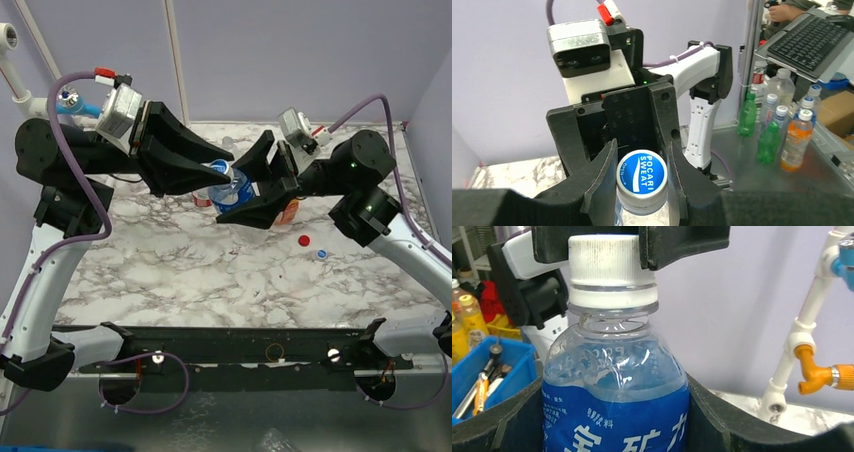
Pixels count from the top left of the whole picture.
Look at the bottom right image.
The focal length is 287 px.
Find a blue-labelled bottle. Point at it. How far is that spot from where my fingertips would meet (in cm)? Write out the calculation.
Where the fingertips would meet: at (619, 378), depth ≈ 14.9 cm
Blue-labelled bottle: at (613, 447), depth ≈ 9.1 cm
Ahead = object depth - fingertip depth = 9.1 - 14.9 = -5.8 cm
Right of the fingertips ≈ 0.1 cm
Down from the fingertips ≈ 1.5 cm
Total distance = √(ahead² + right² + down²) = √((-5.8)² + 0.1² + 1.5²) = 6.0 cm
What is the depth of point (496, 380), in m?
0.716
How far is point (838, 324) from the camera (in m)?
0.643
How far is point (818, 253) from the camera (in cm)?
56.8
